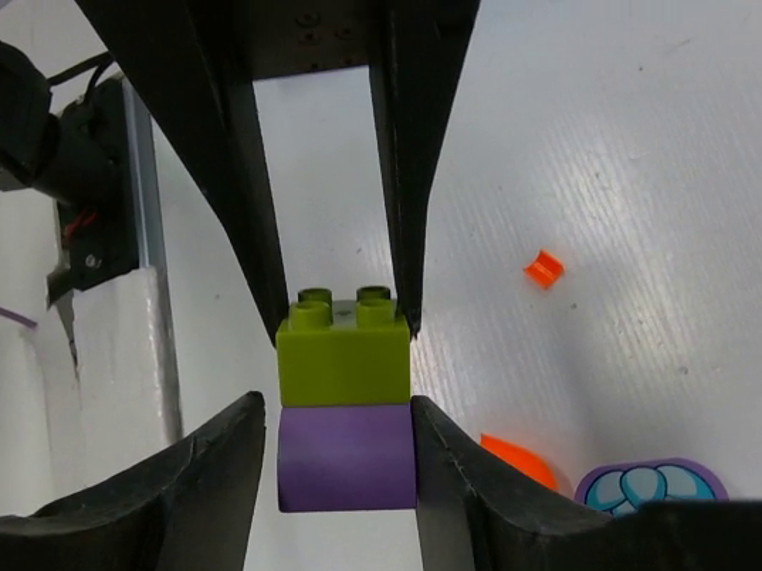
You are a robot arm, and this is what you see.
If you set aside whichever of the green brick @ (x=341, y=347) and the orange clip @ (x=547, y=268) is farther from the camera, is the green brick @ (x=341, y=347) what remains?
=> yes
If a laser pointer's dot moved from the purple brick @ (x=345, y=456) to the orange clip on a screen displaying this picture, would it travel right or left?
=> right
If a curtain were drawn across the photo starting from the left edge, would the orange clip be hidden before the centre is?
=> no
